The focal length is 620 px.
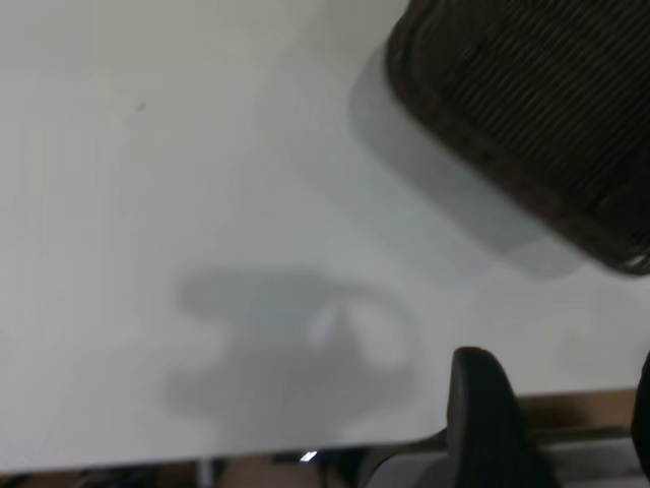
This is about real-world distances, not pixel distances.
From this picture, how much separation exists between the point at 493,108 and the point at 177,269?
236 millimetres

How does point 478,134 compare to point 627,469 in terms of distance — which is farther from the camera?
point 627,469

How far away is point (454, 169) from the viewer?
0.43m

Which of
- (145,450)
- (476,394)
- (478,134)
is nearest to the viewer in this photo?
(476,394)

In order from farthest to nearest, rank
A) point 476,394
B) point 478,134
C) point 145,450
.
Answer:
point 145,450 > point 478,134 > point 476,394

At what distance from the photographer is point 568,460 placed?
1.382 feet

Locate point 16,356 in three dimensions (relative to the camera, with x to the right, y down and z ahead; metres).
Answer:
(-0.202, 0.067, 0.403)

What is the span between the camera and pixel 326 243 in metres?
0.42

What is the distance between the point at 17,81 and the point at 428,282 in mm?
304

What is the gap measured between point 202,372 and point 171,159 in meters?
0.14

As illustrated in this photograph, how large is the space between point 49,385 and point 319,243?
19.6 cm

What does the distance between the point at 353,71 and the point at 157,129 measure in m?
0.14

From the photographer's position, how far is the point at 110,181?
41.5 centimetres

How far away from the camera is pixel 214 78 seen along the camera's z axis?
423 mm

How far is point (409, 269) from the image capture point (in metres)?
0.42

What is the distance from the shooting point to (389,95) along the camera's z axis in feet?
1.41

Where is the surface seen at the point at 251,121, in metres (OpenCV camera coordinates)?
(-0.055, -0.088, 0.423)

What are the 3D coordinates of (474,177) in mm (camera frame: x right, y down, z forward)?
(98, -51, 429)

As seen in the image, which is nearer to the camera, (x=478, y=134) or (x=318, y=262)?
(x=478, y=134)

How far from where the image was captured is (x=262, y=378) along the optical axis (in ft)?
1.35

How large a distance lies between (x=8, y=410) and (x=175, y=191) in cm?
17.4

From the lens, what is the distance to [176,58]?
0.42 metres
